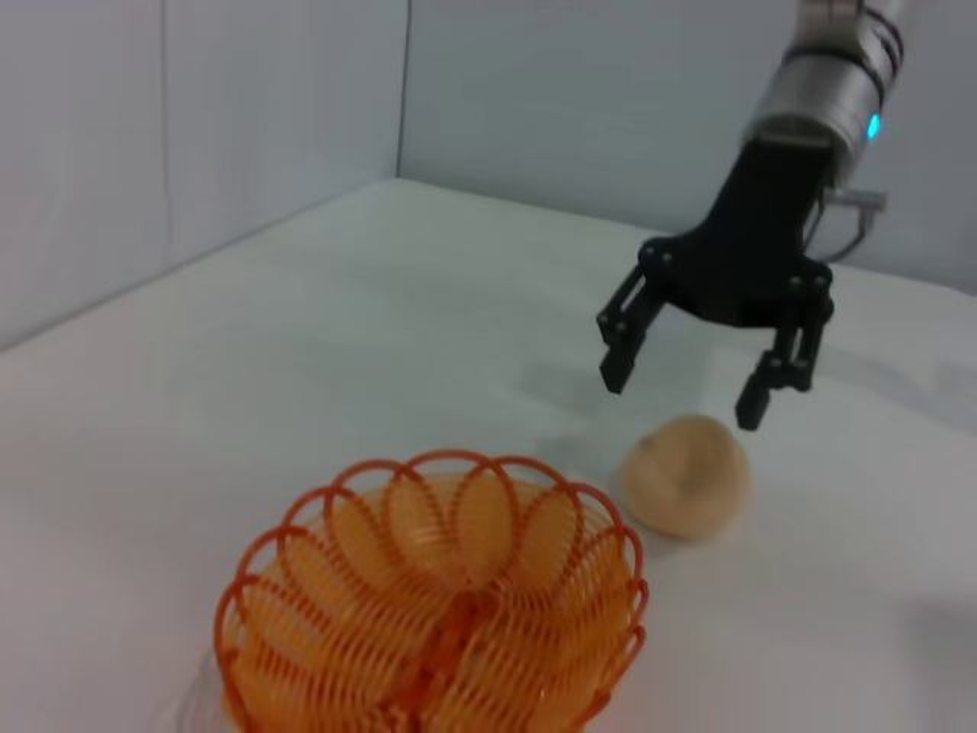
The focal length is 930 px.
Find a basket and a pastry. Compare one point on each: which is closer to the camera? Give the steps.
Basket: pixel (434, 603), depth ~ 38.3 cm
Pastry: pixel (686, 475), depth ~ 44.8 cm
Comparison: 38.3 < 44.8
Closer: basket
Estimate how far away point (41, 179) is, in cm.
52.9
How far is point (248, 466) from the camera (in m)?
0.46
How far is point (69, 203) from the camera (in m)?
0.55
